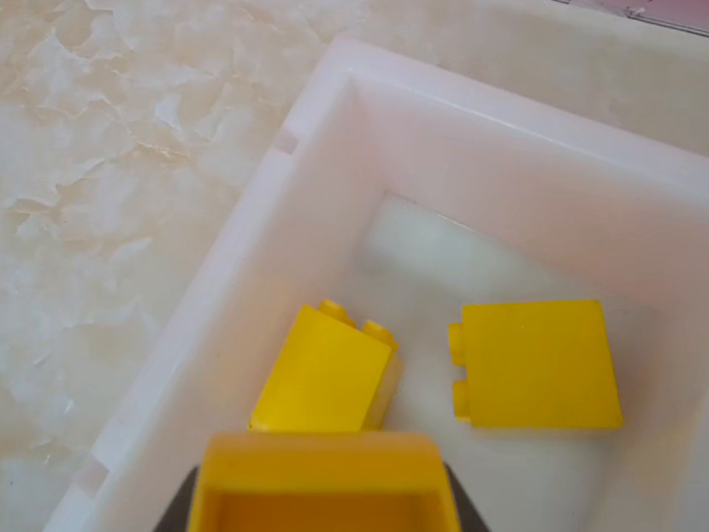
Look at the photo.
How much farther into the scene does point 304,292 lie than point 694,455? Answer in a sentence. The camera's distance to point 304,292 is greater than its distance to point 694,455 by 67 mm.
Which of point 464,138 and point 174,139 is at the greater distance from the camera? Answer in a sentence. Of point 464,138 and point 174,139, the camera is farther from point 174,139.
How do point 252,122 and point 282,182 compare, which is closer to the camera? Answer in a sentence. Of the two, point 252,122 and point 282,182, the one nearest the camera is point 282,182.
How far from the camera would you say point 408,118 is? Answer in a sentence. Along the camera's viewing axis, point 408,118 is 160 mm out.
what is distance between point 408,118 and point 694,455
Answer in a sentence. The distance from point 408,118 to point 694,455 is 95 mm.
